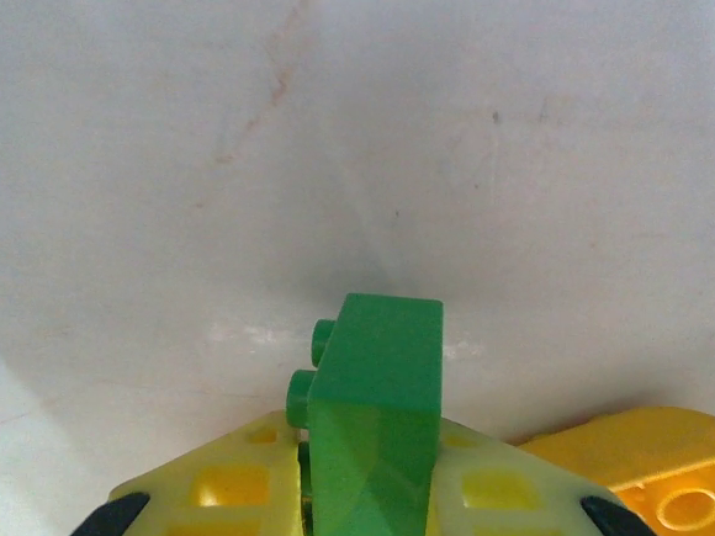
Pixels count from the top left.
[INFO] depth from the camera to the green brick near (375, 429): 2.6 in.
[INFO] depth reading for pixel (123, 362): 4.9 in.
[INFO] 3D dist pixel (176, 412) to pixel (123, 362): 0.8 in.
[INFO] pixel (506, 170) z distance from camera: 3.9 in.
